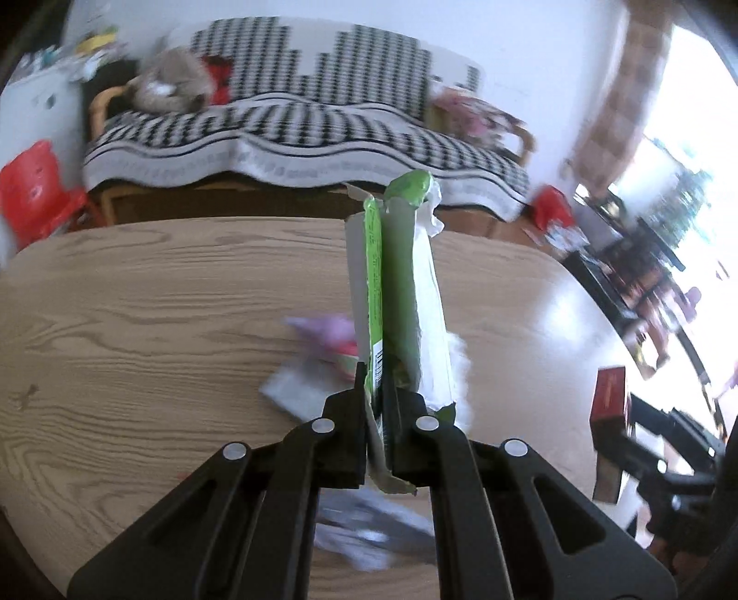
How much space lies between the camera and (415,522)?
0.488ft

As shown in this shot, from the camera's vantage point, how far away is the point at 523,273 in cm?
44.3

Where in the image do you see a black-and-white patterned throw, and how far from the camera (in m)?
[299, 134], 0.704 m

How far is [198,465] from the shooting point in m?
0.15

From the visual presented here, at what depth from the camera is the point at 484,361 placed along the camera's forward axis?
0.947 feet

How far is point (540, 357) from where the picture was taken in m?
0.31

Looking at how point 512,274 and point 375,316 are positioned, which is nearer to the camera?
point 375,316

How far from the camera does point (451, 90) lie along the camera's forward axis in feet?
3.47

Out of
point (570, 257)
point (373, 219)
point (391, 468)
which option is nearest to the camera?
point (391, 468)

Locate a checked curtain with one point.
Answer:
(618, 120)

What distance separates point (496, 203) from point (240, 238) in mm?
950

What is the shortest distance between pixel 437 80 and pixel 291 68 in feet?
2.29

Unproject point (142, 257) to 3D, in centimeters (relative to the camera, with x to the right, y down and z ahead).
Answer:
(-29.2, -5.3, 27.3)

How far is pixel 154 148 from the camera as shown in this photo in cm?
57.4

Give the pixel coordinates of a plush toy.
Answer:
(170, 86)

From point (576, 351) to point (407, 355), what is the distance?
0.37 m

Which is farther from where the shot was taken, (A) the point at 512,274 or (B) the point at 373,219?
(A) the point at 512,274

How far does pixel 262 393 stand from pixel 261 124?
0.78m

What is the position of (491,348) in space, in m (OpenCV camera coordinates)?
(0.140, 0.057, 0.304)

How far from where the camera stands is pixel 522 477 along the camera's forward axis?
0.05 metres
